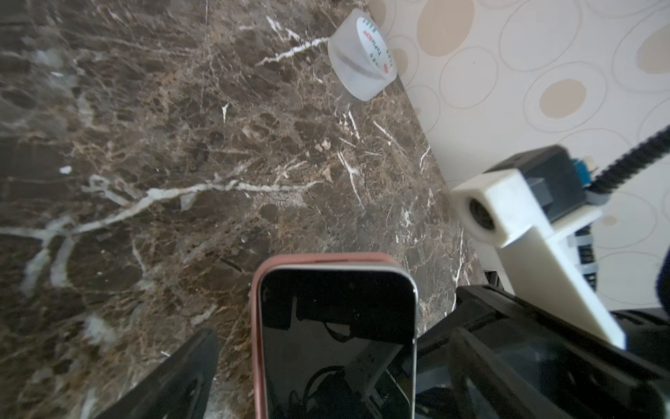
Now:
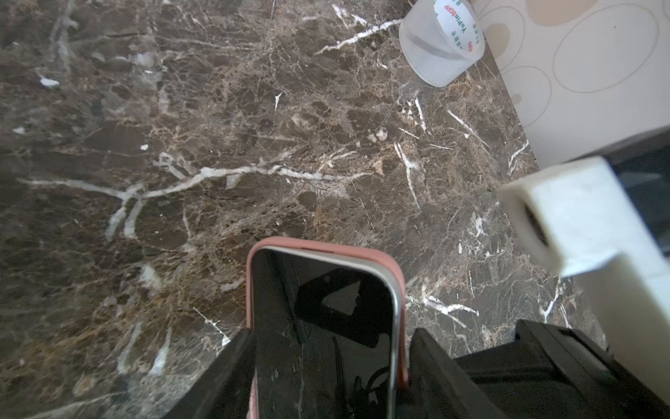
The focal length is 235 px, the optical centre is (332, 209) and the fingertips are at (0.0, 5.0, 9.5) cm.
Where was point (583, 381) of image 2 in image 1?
[512, 313]
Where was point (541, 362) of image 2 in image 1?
[487, 309]
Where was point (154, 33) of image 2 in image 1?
[58, 26]
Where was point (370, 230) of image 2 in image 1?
[328, 234]
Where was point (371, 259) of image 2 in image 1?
[381, 260]
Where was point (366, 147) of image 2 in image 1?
[315, 156]
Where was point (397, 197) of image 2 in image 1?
[346, 201]
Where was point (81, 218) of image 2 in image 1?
out of view
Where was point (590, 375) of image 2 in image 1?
[513, 308]
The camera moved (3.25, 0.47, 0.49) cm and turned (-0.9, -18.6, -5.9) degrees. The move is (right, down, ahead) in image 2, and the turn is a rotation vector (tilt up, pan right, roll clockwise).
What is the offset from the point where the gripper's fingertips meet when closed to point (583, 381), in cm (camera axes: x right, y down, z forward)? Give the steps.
In image 1: (512, 313)
Lens distortion: small
Without the rotation = (512, 313) rotated by (0.9, 18.6, 5.9) degrees = (658, 379)
Parallax in x = 658 - 583 = 75 px
Pixels from centre = 658 - 332 = 326 px
Depth = (focal length * move right - pixels from centre * move ahead) / parallax = (235 * 3.25 - 326 * 0.49) / 75 = (763.75 - 159.74) / 75 = 604.01 / 75 = 8.1 cm
Right of the camera ≈ 8.8 cm
Down from the camera ≈ 5.6 cm
Offset = (right, down, depth) - fingertips = (8.8, 5.6, 8.1) - (0.0, 5.0, 9.5) = (8.8, 0.6, -1.4) cm
Would closing now pinch that exact spot? no
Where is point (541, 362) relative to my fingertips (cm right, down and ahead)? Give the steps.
In image 1: (487, 309)
Lens distortion: small
Without the rotation = (487, 309) rotated by (0.9, 18.6, 5.9) degrees = (613, 363)
Parallax in x = 613 - 541 = 72 px
Pixels from centre = 613 - 332 = 281 px
Depth = (focal length * move right - pixels from centre * move ahead) / parallax = (235 * 3.25 - 281 * 0.49) / 72 = (763.75 - 137.69) / 72 = 626.06 / 72 = 8.7 cm
Right of the camera ≈ 7.8 cm
Down from the camera ≈ 5.3 cm
Offset = (right, down, depth) - fingertips = (7.8, 5.3, 8.7) - (0.0, 5.0, 9.5) = (7.8, 0.3, -0.8) cm
Would closing now pinch that exact spot? no
